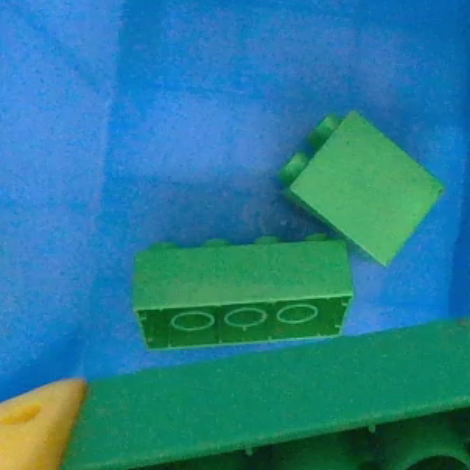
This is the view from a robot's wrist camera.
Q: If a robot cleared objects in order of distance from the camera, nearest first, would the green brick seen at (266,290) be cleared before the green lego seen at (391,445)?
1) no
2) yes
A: 1
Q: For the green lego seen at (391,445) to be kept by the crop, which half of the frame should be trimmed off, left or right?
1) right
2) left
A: 2
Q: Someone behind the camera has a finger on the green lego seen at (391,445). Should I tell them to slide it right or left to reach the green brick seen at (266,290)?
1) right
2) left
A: 2
